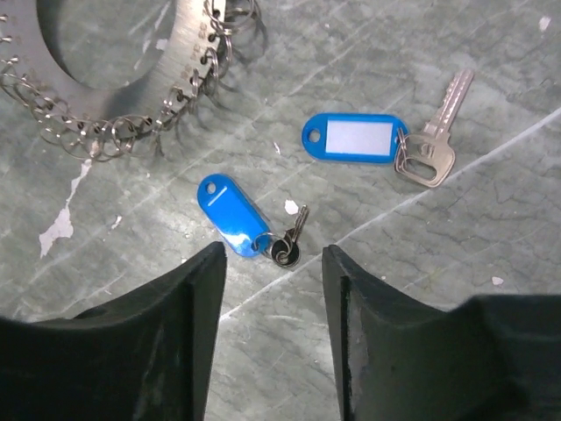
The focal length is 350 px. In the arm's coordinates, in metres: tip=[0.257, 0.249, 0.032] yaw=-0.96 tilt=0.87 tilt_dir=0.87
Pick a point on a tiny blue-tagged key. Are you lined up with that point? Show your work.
Tiny blue-tagged key: pixel (334, 136)
Where the gripper would land if lowered straight down: (293, 239)
Offset right in the image ≈ 0.020 m
Offset up in the image ≈ 0.049 m
Image right, in the arm's axes = (cos(yaw), sin(yaw)) = (cos(-0.96), sin(-0.96)) = (0.574, -0.819)
Image up, in the arm's axes = (-sin(yaw), cos(yaw)) = (0.819, 0.574)
Move = offset right * image right + offset up * image up = 0.020 * (0.574, -0.819) + 0.049 * (0.819, 0.574) = (0.052, 0.012) m
Target = tip + move = (0.257, 0.249) + (0.052, 0.012) = (0.309, 0.261) m
Length of the move = sqrt(0.052^2 + 0.012^2) = 0.053 m
Lined up (within 0.02 m)? 0.053 >= 0.02, so no
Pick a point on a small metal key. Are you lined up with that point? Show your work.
Small metal key: pixel (427, 148)
Where the gripper would land if lowered straight down: (293, 239)
Offset right in the image ≈ 0.061 m
Offset up in the image ≈ 0.043 m
Image right, in the arm's axes = (cos(yaw), sin(yaw)) = (cos(-0.96), sin(-0.96)) = (0.574, -0.819)
Image up, in the arm's axes = (-sin(yaw), cos(yaw)) = (0.819, 0.574)
Move = offset right * image right + offset up * image up = 0.061 * (0.574, -0.819) + 0.043 * (0.819, 0.574) = (0.070, -0.025) m
Target = tip + move = (0.257, 0.249) + (0.070, -0.025) = (0.327, 0.224) m
Length of the move = sqrt(0.070^2 + (-0.025)^2) = 0.074 m
Lined up (within 0.02 m)? 0.074 >= 0.02, so no
